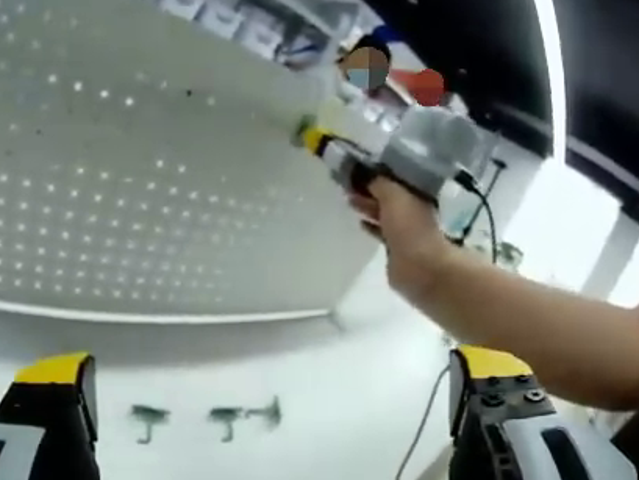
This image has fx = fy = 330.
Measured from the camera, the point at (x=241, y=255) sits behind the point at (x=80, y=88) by 24 centimetres.
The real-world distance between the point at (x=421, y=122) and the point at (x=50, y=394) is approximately 29 centimetres.
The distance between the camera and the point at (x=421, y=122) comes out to 26 centimetres.
